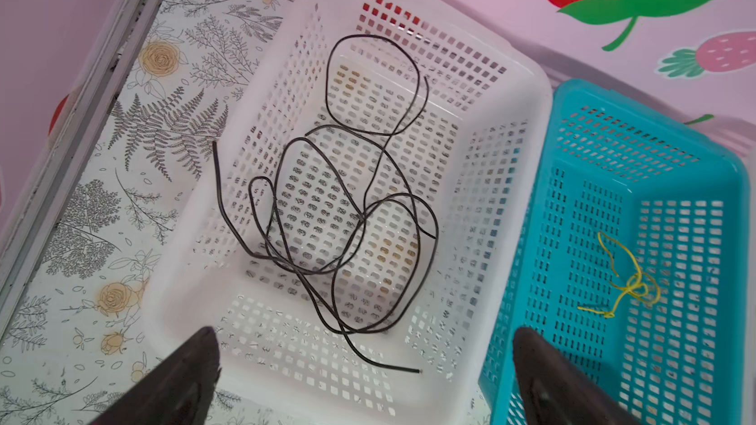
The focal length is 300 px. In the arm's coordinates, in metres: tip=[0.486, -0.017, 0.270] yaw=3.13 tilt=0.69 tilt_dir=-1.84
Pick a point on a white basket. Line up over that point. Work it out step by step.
White basket: at (467, 154)
Spot straight below the gripper: (319, 266)
Gap right in the picture ≈ 0.177 m
Gap up in the picture ≈ 0.121 m
Picture right, in the arm's axes = (cos(yaw), sin(yaw)) = (cos(3.13), sin(3.13)) = (-1.000, 0.012)
Picture up, in the arm's axes = (-sin(yaw), cos(yaw)) = (-0.012, -1.000)
Move = gap right × picture right + gap up × picture up = 0.177 × (-1.000, 0.012) + 0.121 × (-0.012, -1.000) = (-0.178, -0.119) m
Target = tip + move = (0.486, -0.017) + (-0.178, -0.119) = (0.308, -0.136) m
Distance to move = √((-0.178)² + (-0.119)²) = 0.214 m
Lined up already (within 0.02 m)? 0.214 ≥ 0.02, so no
